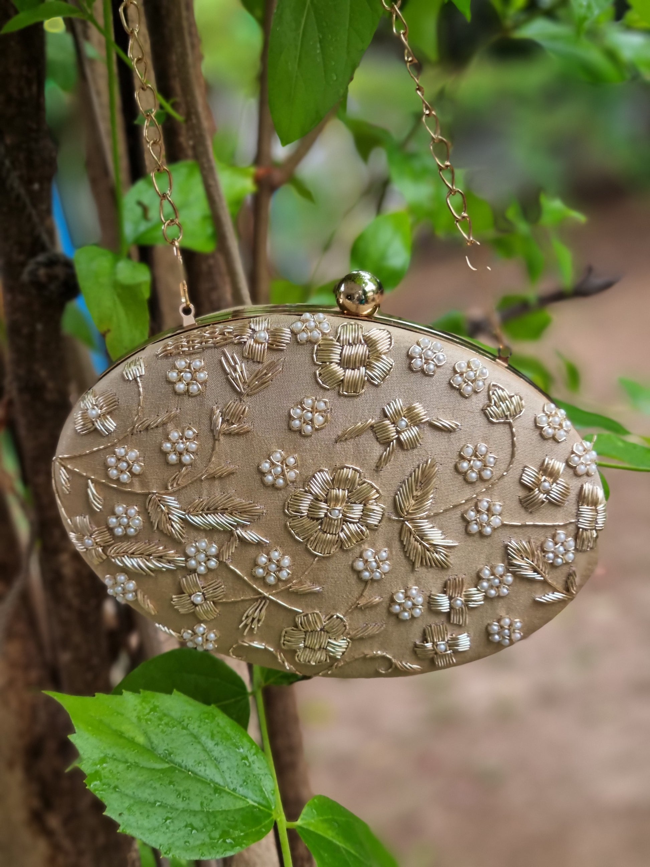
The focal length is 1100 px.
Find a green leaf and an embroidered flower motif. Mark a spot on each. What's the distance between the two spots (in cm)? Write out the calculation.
Green leaf: at (172, 772), depth ~ 36.4 cm
Embroidered flower motif: at (334, 511), depth ~ 40.0 cm
Gap in the image plane ~ 10.0 cm
Depth gap = 40.0 - 36.4 = 3.6 cm
Total distance = sqrt(gap in the image plane**2 + depth gap**2) = sqrt(10.0**2 + 3.6**2) = 10.6 cm
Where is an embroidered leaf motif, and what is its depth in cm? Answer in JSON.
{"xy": [144, 557], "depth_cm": 40.8}
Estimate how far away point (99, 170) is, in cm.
49.5
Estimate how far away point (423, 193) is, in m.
0.525
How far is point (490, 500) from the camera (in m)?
0.405
